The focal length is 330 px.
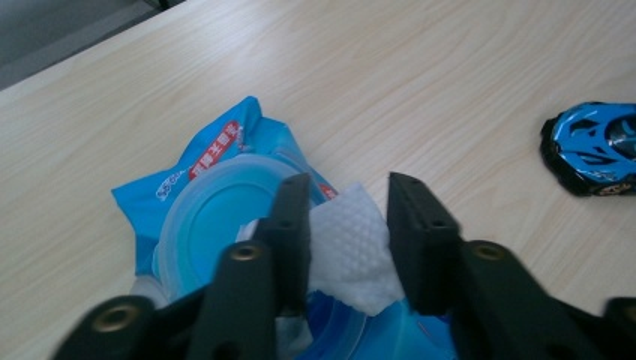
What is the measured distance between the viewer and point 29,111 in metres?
0.272

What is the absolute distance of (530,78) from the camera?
280 mm

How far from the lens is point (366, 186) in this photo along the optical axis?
0.236 m

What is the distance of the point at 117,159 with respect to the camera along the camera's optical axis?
0.820 feet

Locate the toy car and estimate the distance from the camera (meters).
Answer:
(596,146), 0.223 meters

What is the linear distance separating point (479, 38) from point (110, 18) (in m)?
1.541

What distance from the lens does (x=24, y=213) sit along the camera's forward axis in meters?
0.231

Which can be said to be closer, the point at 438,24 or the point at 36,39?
the point at 438,24

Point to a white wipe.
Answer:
[353,249]

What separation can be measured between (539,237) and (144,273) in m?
0.246

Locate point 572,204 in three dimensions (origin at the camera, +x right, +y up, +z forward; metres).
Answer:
(0.178, -0.017, 0.227)

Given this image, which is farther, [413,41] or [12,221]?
[413,41]

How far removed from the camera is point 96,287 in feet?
0.680

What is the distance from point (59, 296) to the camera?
205 millimetres

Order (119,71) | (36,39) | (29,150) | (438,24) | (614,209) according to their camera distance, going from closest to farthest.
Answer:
(614,209), (29,150), (119,71), (438,24), (36,39)

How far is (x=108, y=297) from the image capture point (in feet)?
0.670

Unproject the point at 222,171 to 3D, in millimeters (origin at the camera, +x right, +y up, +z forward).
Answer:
(-44, 4, 150)

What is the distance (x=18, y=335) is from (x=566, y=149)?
14.75 inches

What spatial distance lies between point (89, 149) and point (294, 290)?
0.840 ft
